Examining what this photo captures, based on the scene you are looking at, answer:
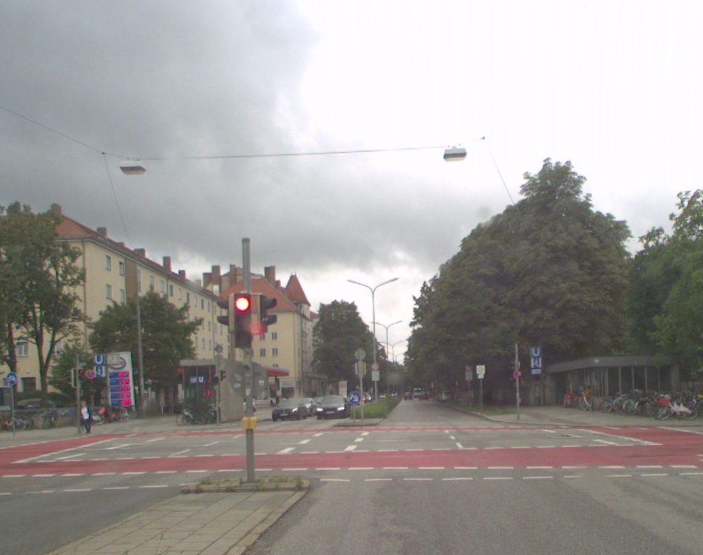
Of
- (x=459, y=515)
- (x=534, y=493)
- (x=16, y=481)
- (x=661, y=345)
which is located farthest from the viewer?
(x=661, y=345)

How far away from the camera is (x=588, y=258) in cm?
4772

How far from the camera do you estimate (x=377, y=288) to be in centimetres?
5165

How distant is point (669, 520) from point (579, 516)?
0.99m

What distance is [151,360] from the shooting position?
52330 millimetres

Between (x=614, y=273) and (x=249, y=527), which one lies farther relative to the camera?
(x=614, y=273)

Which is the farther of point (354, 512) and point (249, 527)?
point (354, 512)

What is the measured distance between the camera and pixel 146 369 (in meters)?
53.1

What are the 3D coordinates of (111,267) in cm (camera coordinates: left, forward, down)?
(2335, 6627, -61)

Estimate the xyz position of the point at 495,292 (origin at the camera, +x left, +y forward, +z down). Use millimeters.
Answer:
(-12018, 51969, 1269)

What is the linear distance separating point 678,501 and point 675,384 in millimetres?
29374

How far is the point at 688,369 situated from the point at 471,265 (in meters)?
22.7

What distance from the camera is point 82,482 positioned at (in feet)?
40.5

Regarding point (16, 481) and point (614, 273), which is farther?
point (614, 273)

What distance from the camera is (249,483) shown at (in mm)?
9880

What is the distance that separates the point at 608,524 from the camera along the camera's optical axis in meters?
6.53

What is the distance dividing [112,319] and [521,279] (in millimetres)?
32751

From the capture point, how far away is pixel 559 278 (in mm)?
46632

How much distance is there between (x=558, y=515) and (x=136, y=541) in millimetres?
4745

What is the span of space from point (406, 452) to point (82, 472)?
24.5ft

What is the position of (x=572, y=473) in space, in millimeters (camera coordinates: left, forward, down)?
(-4017, 10813, 3462)

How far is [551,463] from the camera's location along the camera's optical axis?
40.3ft

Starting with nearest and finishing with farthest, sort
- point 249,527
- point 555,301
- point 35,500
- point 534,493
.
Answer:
1. point 249,527
2. point 534,493
3. point 35,500
4. point 555,301
